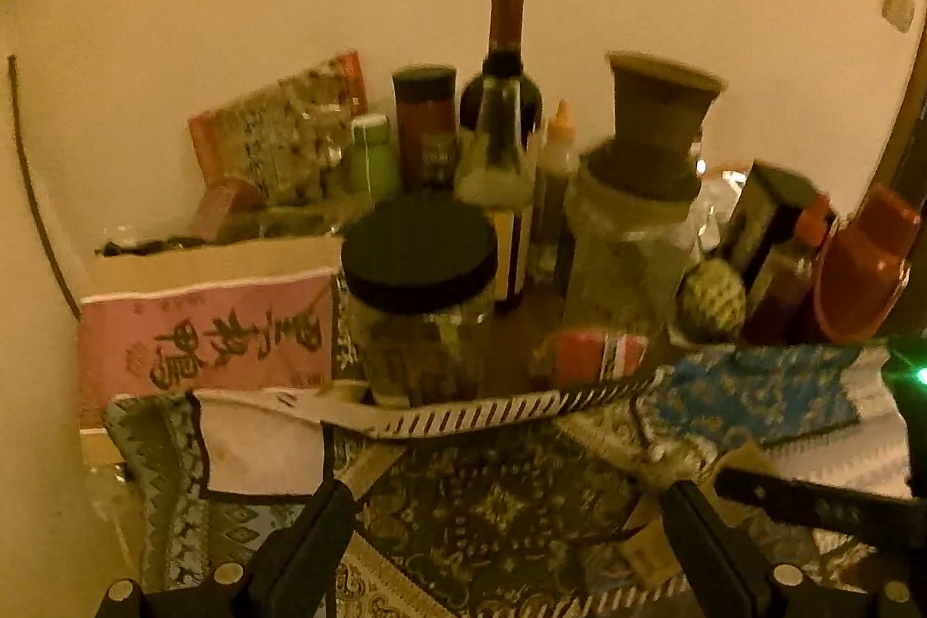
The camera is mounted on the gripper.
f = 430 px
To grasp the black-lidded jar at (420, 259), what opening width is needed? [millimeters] 78 millimeters
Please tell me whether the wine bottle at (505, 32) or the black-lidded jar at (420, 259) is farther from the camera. The wine bottle
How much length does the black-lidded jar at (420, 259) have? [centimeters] 12.8 centimeters
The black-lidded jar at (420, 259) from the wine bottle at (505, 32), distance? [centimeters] 21.8 centimeters
